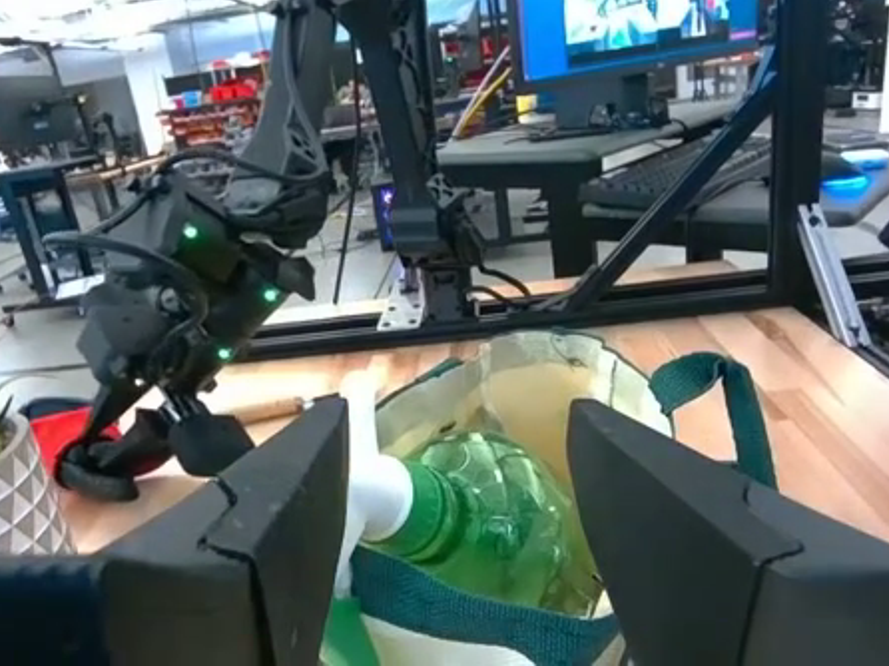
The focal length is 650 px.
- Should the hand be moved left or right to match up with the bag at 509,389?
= right
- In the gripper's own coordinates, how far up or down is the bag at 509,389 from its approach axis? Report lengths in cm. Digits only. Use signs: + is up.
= -9.5
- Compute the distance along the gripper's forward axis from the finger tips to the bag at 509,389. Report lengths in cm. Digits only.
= 20.2
